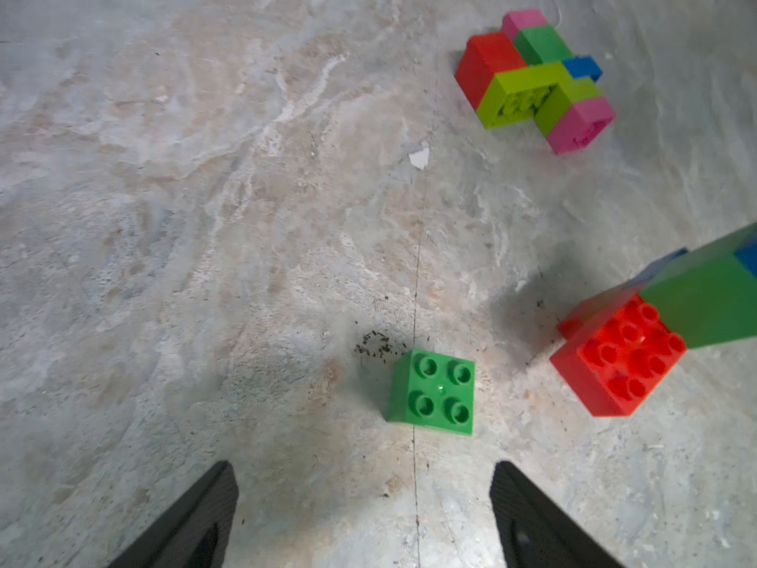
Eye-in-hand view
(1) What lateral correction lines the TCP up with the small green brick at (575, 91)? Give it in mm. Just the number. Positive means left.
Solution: -163
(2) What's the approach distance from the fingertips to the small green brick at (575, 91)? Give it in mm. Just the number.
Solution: 220
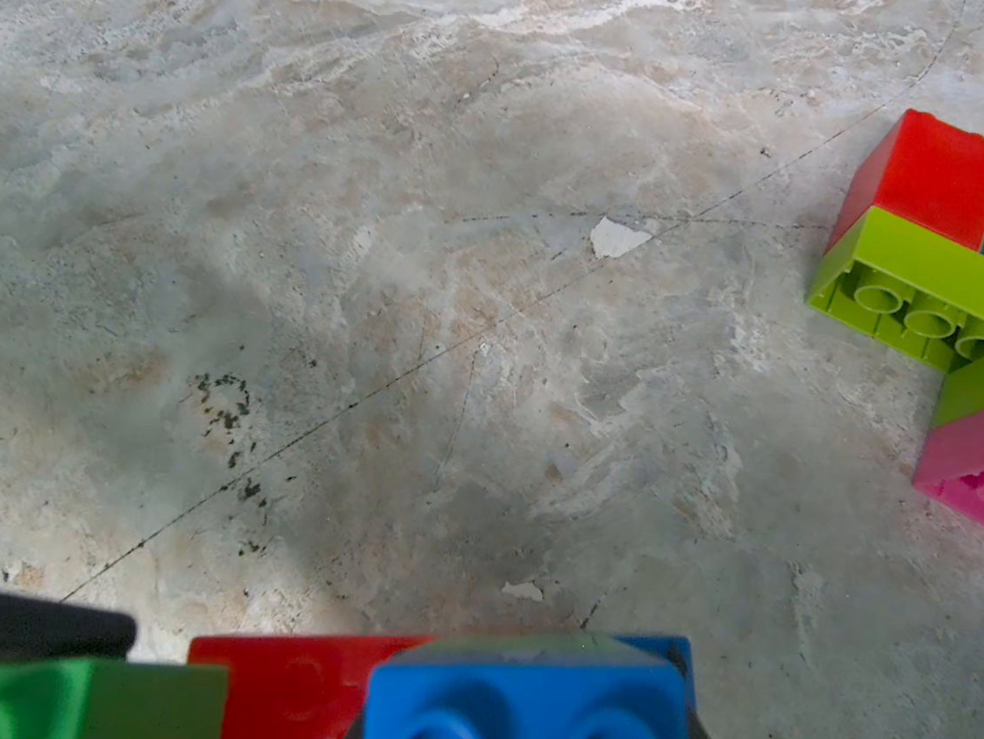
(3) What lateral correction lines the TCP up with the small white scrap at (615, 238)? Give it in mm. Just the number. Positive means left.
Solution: -36
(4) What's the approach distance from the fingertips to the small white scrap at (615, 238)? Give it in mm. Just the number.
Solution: 144
